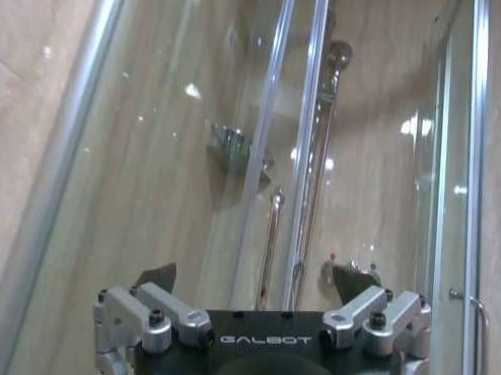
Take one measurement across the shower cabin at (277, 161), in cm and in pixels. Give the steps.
Real size: about 93.5 cm
Endpoints: (45, 161), (481, 161)
Size in pixels = 481 - 45 = 436 px
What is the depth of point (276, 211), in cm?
47.5
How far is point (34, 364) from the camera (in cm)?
56.1
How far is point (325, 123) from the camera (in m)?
1.279
